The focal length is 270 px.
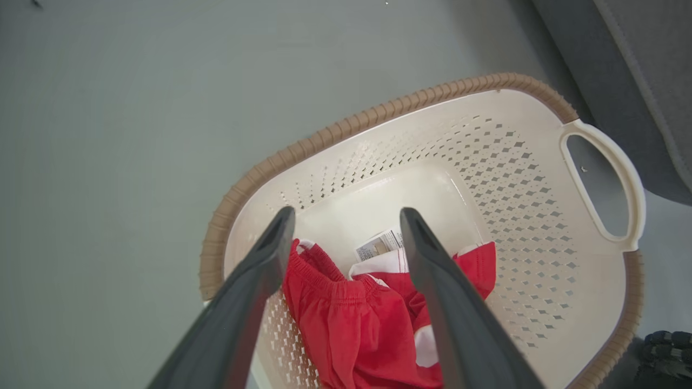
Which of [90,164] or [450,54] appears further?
[450,54]

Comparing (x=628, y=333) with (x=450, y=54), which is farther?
(x=450, y=54)

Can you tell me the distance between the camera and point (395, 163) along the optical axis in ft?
0.962

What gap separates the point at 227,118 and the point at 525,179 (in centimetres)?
32.5

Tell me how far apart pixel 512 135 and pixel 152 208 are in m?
0.369

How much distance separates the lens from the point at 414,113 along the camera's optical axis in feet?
0.654

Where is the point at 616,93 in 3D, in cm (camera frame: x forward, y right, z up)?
(30.7, 33.4, 14.1)

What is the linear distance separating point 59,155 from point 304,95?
269 mm

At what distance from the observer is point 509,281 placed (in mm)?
273

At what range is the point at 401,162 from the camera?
0.299m

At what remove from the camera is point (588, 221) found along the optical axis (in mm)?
220

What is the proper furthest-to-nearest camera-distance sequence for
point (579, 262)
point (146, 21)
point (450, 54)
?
point (450, 54), point (146, 21), point (579, 262)

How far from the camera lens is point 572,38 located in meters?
0.328

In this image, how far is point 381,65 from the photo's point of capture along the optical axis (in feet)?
1.149

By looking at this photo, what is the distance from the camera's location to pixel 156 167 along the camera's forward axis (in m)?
0.278

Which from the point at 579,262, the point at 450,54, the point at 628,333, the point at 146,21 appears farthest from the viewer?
the point at 450,54

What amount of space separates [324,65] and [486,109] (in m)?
0.205

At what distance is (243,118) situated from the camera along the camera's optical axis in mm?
303

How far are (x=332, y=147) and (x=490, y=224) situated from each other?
22.8 centimetres

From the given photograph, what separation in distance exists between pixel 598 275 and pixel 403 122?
207 millimetres

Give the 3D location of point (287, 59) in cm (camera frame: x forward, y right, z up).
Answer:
(32.2, -7.3, 18.2)

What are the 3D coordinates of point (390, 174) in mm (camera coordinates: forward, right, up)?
(313, 52, 38)
